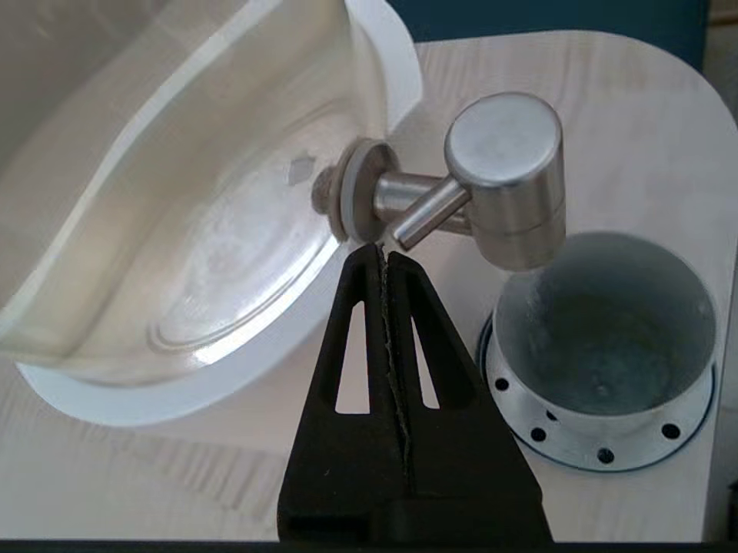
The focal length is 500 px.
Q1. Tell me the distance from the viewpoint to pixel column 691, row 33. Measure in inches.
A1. 30.0 in

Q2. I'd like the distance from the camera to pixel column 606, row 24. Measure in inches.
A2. 32.1 in

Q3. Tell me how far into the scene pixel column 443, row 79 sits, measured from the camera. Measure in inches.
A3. 19.2 in

